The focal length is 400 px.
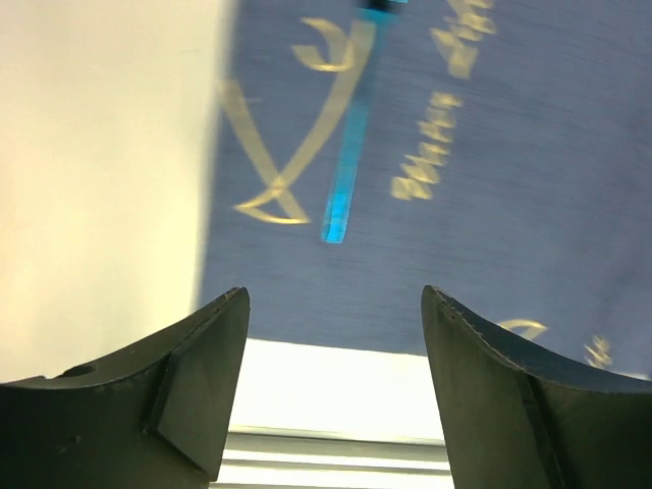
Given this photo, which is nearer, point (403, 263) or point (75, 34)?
point (75, 34)

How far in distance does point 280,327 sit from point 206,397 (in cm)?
23.6

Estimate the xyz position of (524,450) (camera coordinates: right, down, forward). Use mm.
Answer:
(34, 36, 68)

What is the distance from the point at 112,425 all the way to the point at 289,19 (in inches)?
10.49

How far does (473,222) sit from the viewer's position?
33.0cm

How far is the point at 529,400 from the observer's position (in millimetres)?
66

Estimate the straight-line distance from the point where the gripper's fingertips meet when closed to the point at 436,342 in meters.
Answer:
0.041

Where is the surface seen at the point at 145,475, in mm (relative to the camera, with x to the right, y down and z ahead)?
(-35, 43, 74)

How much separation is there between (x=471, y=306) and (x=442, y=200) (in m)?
0.106

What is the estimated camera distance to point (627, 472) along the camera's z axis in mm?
49

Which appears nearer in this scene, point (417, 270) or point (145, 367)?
point (145, 367)

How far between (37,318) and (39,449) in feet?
1.039

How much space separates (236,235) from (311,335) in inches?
4.27

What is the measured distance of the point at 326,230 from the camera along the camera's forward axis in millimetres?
313

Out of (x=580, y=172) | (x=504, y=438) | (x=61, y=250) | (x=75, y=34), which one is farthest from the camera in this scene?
(x=580, y=172)

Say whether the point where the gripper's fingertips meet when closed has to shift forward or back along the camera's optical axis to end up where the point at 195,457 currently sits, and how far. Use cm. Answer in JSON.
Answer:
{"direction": "back", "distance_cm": 5.5}

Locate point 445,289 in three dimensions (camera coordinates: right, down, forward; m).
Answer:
(0.100, 0.039, 0.349)

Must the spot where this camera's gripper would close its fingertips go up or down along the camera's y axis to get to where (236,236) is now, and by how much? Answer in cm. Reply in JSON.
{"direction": "up", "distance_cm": 2.6}

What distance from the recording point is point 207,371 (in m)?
0.103

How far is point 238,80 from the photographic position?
268 millimetres

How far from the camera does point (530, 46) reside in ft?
0.953

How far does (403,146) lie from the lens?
30.0 cm

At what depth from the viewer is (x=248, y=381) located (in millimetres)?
352

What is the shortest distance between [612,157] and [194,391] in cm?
37.5

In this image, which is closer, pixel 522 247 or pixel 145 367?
pixel 145 367

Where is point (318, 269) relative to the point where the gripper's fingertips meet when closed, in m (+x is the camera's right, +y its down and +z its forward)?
(-0.011, 0.001, 0.174)

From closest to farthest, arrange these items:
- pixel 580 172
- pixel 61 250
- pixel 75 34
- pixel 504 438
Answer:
pixel 504 438 < pixel 75 34 < pixel 61 250 < pixel 580 172
